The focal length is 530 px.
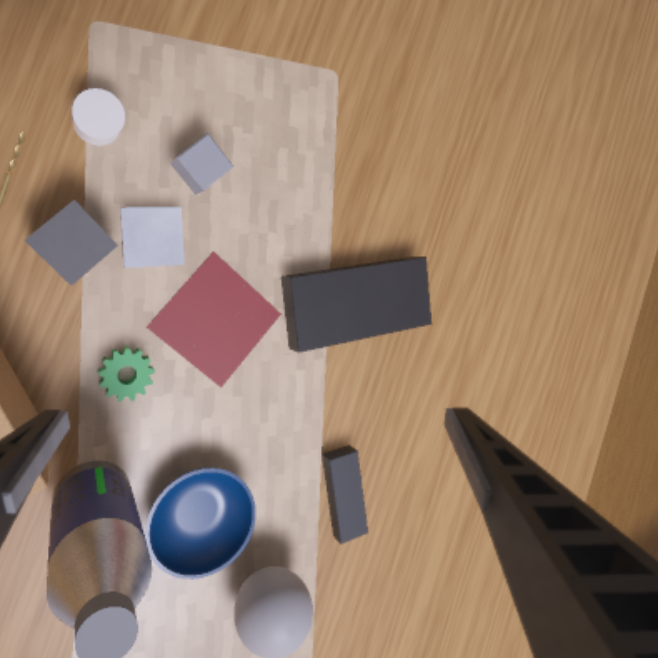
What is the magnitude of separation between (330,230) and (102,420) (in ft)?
0.824

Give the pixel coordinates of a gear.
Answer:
[134,382]

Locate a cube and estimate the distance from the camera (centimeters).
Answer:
(72,242), 34.5 centimeters

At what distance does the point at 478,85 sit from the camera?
53.4cm

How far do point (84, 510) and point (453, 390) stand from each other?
373 mm

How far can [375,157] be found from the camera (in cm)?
49.0

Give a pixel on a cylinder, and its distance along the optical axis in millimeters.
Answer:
(97, 117), 355 millimeters

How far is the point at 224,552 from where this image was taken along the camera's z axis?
455mm

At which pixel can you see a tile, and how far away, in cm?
(152, 237), 39.9 cm

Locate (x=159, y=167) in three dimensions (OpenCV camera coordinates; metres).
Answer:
(-0.136, -0.129, 0.402)

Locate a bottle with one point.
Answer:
(97,560)

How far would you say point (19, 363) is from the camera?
1.241ft

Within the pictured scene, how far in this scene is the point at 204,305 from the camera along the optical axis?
0.432 metres

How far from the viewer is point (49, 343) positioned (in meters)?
0.385

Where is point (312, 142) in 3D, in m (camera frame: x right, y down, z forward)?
(-0.016, -0.168, 0.458)

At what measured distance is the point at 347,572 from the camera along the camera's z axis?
1.763ft

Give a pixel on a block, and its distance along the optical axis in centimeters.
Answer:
[202, 164], 38.7 centimeters

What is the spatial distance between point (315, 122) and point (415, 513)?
40.3 cm

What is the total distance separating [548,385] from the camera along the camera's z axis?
63.4 cm
